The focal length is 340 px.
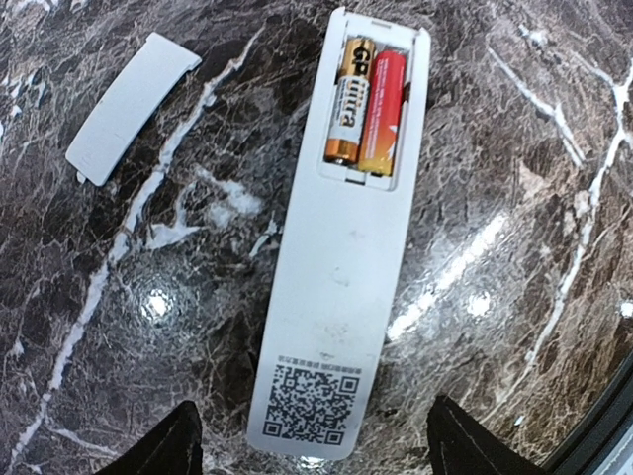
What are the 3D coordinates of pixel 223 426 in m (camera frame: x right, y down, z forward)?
(-0.032, 0.071, 0.114)

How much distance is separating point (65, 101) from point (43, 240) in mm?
59

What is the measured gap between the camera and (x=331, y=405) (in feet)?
0.309

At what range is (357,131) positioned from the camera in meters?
0.097

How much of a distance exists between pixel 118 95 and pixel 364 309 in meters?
0.117

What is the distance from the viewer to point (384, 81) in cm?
9.7

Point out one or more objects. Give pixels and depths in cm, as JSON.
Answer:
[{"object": "dark brown marble-patterned tabletop", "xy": [514, 298], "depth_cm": 11.9}, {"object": "long white plastic remote control", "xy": [341, 287], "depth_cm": 9.4}]

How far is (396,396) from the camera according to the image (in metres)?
0.117

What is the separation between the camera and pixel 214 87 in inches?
4.47

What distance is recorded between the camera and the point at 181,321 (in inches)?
4.45

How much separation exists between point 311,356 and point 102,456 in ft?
0.373

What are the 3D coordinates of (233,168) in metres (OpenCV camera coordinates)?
(-0.026, -0.024, 0.114)

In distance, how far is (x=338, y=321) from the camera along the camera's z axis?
0.310ft

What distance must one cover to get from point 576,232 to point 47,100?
24.3cm

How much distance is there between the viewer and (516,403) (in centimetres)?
11.9
